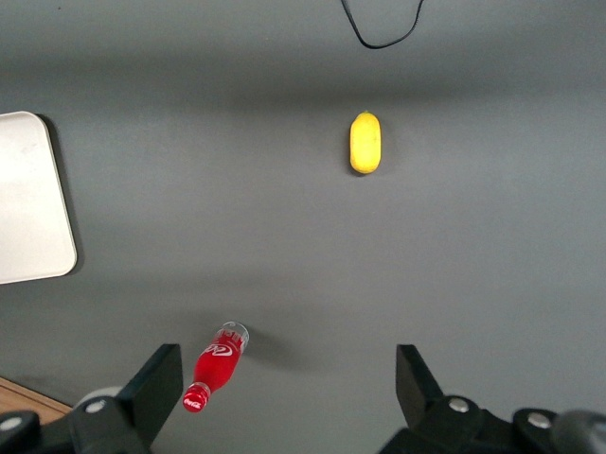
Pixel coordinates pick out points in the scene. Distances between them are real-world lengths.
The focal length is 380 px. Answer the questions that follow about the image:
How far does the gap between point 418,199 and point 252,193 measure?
0.253 metres

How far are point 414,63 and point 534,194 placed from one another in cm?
26.3

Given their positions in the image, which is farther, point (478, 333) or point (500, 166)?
point (478, 333)

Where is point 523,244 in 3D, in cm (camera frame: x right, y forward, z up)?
(32.7, 57.6, -3.1)

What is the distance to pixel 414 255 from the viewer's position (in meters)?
0.582

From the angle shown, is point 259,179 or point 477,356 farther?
point 477,356

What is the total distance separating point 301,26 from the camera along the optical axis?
0.532m

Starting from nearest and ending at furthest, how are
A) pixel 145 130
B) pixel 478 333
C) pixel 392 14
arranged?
pixel 392 14
pixel 145 130
pixel 478 333

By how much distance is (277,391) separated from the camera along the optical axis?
2.051 feet

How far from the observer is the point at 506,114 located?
21.48 inches

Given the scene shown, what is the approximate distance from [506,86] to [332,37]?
0.257 m

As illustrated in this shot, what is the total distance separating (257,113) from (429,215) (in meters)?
0.301

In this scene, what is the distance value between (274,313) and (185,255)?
168 mm

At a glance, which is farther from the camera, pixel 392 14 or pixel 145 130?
pixel 145 130

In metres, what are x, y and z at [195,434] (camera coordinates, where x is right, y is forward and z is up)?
(-0.193, 0.644, -0.359)

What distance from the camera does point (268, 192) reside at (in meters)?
0.573

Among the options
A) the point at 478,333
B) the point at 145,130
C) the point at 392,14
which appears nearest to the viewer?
the point at 392,14

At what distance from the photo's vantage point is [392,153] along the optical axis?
0.559 m

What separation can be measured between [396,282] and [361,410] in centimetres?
22.7

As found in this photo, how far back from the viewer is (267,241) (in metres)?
0.585

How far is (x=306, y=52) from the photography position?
0.539 meters

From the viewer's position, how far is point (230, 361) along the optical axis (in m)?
0.510

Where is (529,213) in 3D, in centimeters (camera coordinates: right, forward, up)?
(33.2, 56.8, 1.7)
